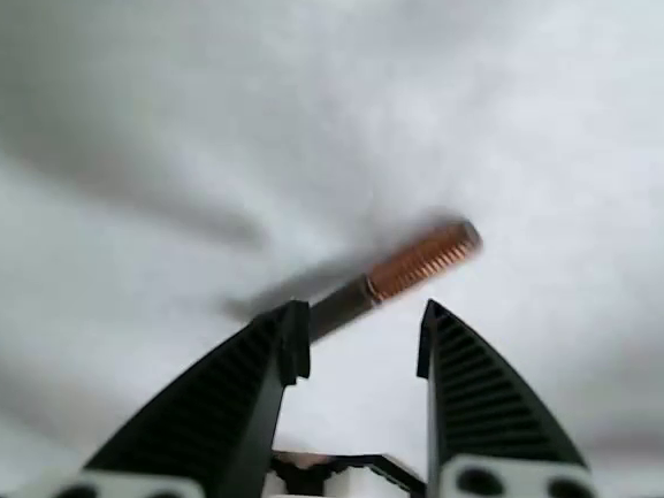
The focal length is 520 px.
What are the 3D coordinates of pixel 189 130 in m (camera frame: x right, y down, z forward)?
(-0.028, -0.023, 0.103)

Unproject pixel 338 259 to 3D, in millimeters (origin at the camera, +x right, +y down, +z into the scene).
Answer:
(2, 3, 136)

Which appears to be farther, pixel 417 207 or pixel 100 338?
pixel 100 338

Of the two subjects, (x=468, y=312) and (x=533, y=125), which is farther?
(x=468, y=312)

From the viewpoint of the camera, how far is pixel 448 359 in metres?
0.11

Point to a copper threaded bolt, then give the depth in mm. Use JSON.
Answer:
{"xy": [422, 261], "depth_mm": 127}

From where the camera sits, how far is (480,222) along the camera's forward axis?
0.12 metres

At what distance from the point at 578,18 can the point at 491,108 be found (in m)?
0.02

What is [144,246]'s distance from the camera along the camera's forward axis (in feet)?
0.45

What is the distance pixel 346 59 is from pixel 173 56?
3.0 centimetres

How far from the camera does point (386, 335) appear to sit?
165 millimetres

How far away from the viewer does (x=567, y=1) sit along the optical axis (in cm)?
7.8

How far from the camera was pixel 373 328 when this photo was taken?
0.16 metres

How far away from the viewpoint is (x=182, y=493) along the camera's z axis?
7.3 centimetres

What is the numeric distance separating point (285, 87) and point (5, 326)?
0.468 ft

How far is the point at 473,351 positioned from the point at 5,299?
14.3cm

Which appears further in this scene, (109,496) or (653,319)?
(653,319)

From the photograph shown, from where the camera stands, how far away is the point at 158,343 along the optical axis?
18.0 centimetres
